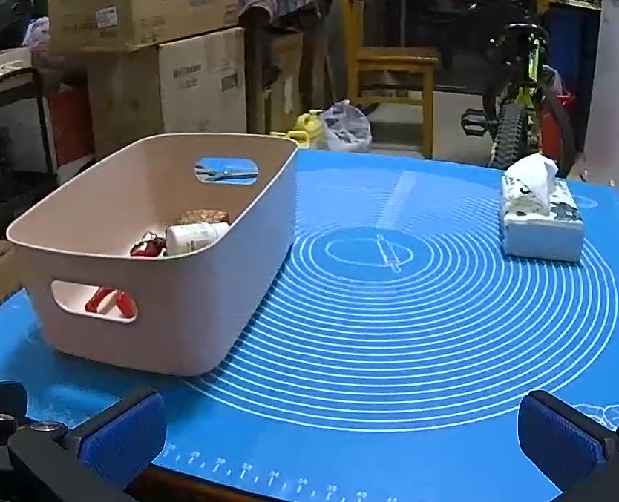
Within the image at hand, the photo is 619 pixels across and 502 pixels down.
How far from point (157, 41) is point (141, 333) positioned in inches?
38.33

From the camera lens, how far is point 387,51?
92.20 inches

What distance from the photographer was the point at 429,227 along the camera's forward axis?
0.68m

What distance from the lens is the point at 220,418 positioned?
1.306ft

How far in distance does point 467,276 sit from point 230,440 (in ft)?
1.03

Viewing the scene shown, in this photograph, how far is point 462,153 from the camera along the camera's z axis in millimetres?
2400

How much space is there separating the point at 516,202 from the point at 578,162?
172.5cm

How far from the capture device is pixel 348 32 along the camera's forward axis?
2.23 meters

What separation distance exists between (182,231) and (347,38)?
6.338 feet

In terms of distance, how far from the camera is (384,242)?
25.56 inches

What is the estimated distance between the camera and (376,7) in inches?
117.05

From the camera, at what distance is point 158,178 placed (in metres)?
0.66

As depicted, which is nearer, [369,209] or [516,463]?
[516,463]

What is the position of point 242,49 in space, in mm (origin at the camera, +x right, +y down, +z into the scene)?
(-198, -578, 1514)

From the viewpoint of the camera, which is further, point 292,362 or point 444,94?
point 444,94

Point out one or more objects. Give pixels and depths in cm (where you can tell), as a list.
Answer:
- blue mat [413,341]: 47.7 cm
- wooden chair [391,74]
- tissue box [539,219]: 58.3 cm
- bicycle [517,104]
- white bottle [196,237]
- beige storage bin [205,282]: 39.6 cm

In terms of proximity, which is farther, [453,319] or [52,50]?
[52,50]

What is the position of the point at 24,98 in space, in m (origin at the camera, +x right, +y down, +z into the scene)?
(-0.690, -0.367, 1.177)
